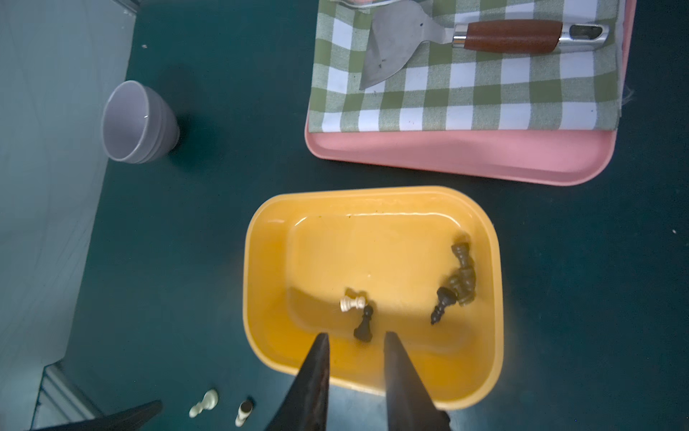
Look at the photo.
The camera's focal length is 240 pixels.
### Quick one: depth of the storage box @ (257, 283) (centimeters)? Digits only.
27.4

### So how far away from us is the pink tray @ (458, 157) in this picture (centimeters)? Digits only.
25.4

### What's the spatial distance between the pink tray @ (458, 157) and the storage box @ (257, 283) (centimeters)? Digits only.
25.5

